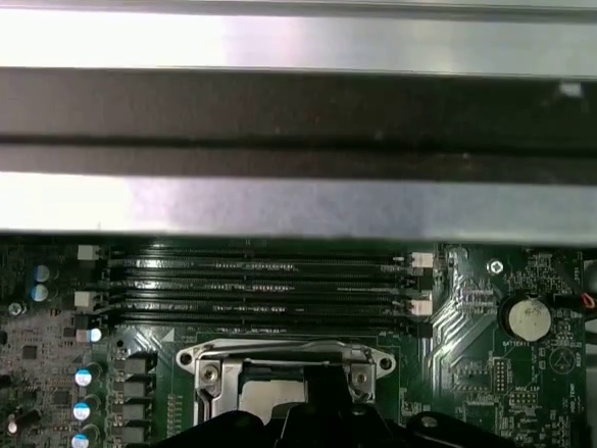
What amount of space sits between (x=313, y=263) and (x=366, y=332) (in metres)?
0.041

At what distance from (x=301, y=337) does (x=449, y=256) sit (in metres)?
0.080

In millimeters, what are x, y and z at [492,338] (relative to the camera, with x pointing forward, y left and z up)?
(191, -92, -54)

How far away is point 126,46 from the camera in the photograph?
22.5 centimetres

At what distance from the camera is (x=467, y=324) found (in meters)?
0.191

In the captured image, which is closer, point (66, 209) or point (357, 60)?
point (66, 209)

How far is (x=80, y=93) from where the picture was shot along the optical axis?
0.045 metres

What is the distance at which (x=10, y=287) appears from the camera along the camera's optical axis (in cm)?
19.3

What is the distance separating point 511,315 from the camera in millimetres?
186

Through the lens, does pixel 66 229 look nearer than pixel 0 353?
Yes

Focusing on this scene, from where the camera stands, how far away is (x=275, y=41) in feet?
0.742

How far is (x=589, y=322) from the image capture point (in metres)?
0.205

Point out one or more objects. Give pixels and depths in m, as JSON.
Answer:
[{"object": "cpu", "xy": [254, 388], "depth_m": 0.182}, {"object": "coin battery", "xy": [528, 316], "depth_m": 0.185}]

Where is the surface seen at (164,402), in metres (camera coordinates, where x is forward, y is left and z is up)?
(0.189, 0.063, -0.084)

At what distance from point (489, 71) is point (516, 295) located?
125mm

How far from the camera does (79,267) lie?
179 mm

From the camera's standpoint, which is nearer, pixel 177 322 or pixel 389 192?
pixel 389 192

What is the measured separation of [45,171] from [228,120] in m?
0.022
